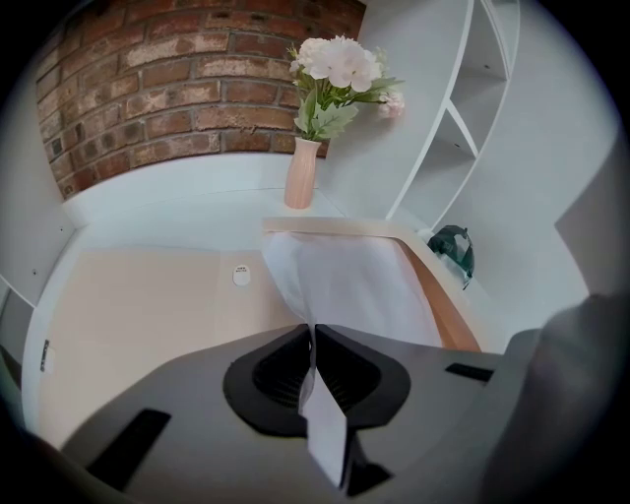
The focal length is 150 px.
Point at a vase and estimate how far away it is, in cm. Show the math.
Pixel: (302, 172)
Edges: (287, 171), (314, 176)
Size in pixels = √((314 − 287)² + (176 − 171)²) = 27 px
True size ≈ 4.9 cm
Distance = focal length × true size ÷ size in pixels = 150 × 4.9 ÷ 27 = 27.2 cm
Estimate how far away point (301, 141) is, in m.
0.212
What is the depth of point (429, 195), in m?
0.356
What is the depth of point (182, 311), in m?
0.120
